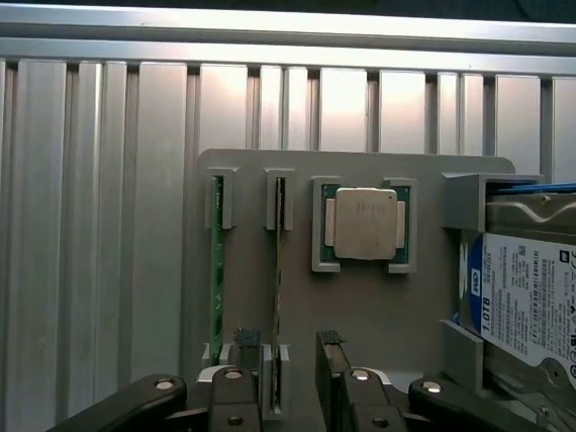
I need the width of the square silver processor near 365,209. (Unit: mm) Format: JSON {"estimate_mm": 38}
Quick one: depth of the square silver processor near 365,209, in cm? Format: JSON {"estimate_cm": 24.2}
